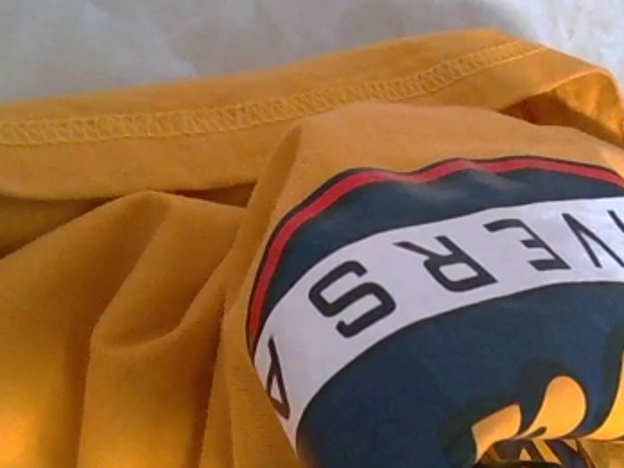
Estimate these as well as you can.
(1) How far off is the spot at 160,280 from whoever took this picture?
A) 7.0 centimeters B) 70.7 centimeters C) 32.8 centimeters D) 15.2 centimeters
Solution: D
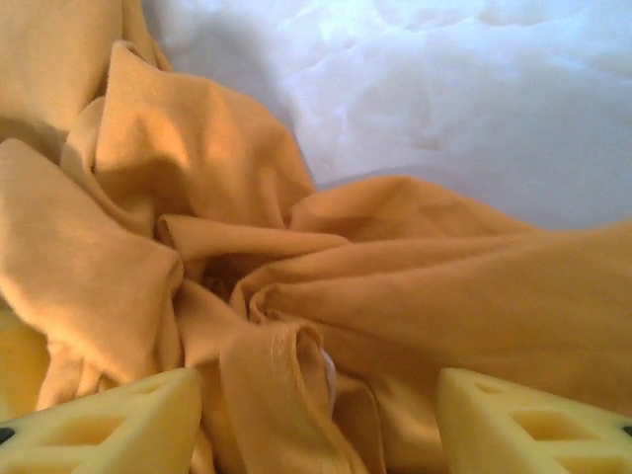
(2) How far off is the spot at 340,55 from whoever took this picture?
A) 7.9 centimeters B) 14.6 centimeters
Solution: B
